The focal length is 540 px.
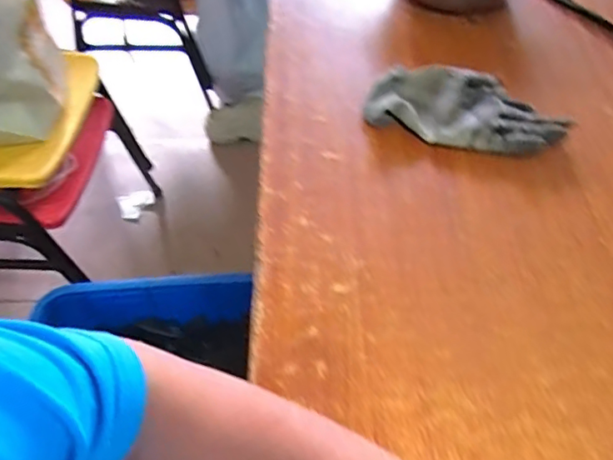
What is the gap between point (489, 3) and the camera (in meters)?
0.714

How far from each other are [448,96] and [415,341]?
0.288 m

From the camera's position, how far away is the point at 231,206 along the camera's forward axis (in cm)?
134.4

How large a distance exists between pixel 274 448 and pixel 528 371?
0.751 ft

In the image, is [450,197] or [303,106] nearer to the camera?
[450,197]

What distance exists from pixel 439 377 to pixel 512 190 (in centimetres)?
20.9

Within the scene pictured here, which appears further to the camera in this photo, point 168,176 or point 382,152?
point 168,176

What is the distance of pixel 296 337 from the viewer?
420mm

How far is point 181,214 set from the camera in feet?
4.301

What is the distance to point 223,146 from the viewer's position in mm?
1408

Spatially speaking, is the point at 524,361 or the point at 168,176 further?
the point at 168,176

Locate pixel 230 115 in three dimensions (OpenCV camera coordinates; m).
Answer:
(-0.203, -0.305, 1.425)

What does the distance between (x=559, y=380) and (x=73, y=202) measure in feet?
2.552

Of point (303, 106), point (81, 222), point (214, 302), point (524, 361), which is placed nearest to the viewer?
point (524, 361)

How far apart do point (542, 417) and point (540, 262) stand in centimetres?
13.8

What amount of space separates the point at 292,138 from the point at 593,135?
1.028 feet

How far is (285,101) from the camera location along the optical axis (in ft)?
1.964

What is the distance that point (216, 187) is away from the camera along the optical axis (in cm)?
136.5

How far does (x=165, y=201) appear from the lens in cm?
129.9

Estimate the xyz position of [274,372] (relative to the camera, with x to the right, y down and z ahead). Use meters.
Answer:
(-0.024, 0.107, 0.401)

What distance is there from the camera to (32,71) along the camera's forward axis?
0.770 meters

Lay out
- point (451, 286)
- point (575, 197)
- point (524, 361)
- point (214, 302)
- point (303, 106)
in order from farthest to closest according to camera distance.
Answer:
point (214, 302)
point (303, 106)
point (575, 197)
point (451, 286)
point (524, 361)

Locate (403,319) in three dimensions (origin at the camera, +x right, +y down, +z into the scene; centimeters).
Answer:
(7.9, 7.3, 43.5)
